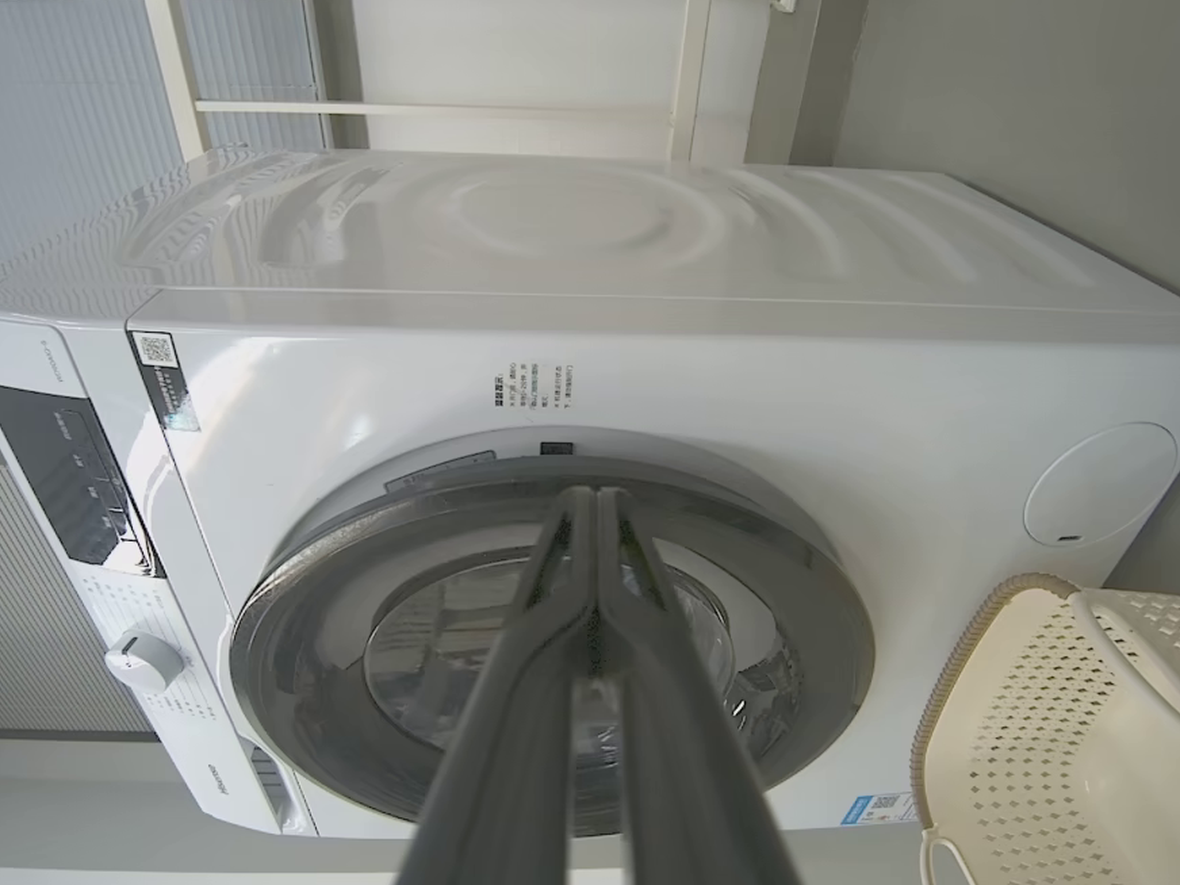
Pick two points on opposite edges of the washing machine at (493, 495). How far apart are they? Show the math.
Real size ≈ 75.0 cm
Endpoints: (23, 491), (1157, 503)
Size in pixels = √((1157 − 23)² + (503 − 491)²) = 1134 px
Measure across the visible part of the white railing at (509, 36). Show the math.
Real size ≈ 77.1 cm
Endpoints: (153, 36), (707, 36)
Size in pixels = 707 − 153 = 554 px
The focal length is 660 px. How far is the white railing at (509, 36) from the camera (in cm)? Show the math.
Distance from the camera = focal length × real size / size in pixels = 660 × 77.1 / 554 = 91.9 cm
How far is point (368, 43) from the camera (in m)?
0.99
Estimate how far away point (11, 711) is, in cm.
179.4
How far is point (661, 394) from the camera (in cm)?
37.7
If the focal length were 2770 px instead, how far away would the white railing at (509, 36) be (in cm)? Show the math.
Distance from the camera = focal length × real size / size in pixels = 2770 × 77.1 / 554 = 385.5 cm
